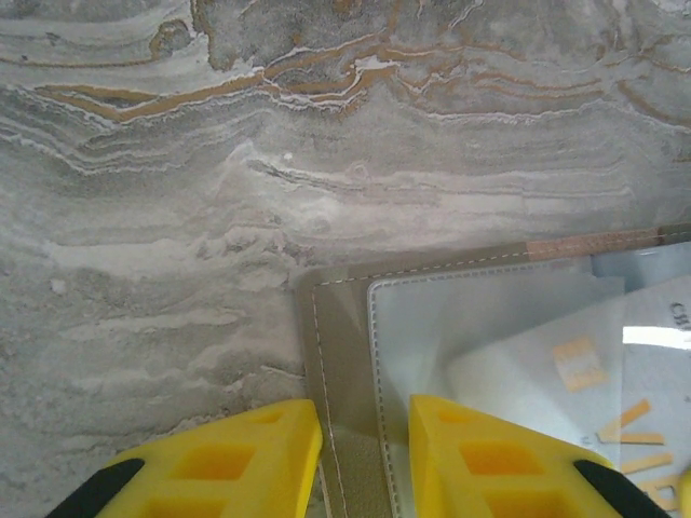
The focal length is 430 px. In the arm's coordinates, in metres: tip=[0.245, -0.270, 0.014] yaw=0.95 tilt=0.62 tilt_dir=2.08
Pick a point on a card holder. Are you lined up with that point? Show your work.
Card holder: pixel (337, 357)
Where the gripper would land, going straight down: (353, 416)
Error right in the picture: about -0.004 m
Error up in the picture: about 0.013 m
Picture right, in the arm's axes = (cos(yaw), sin(yaw)) = (cos(0.95), sin(0.95)) = (0.582, 0.813)
Picture up, in the arm's axes = (-sin(yaw), cos(yaw)) = (-0.813, 0.582)
Move = error right * picture right + error up * picture up = -0.004 * (0.582, 0.813) + 0.013 * (-0.813, 0.582) = (-0.013, 0.004) m
Target = tip + move = (0.245, -0.270) + (-0.013, 0.004) = (0.232, -0.266) m
Length of the move = sqrt((-0.013)^2 + 0.004^2) = 0.014 m
Lined up (within 0.02 m)? 0.014 < 0.02, so yes
